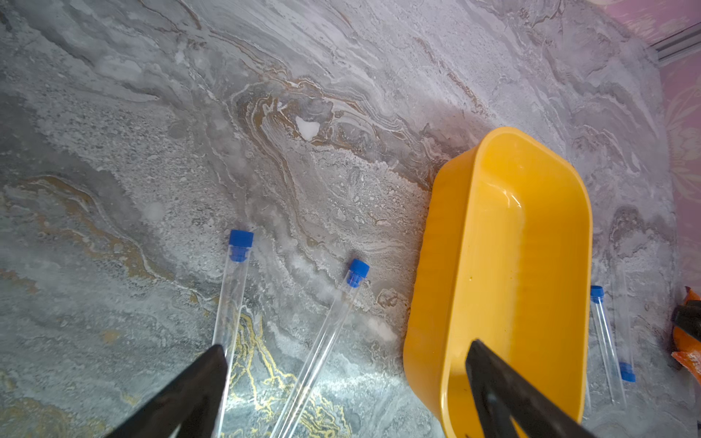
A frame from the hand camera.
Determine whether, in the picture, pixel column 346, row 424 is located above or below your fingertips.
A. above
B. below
B. below
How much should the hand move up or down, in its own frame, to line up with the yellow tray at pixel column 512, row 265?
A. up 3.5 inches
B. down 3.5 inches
B. down 3.5 inches
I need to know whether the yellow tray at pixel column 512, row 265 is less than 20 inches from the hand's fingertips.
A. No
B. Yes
B. Yes
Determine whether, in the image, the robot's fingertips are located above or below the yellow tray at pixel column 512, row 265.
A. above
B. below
B. below
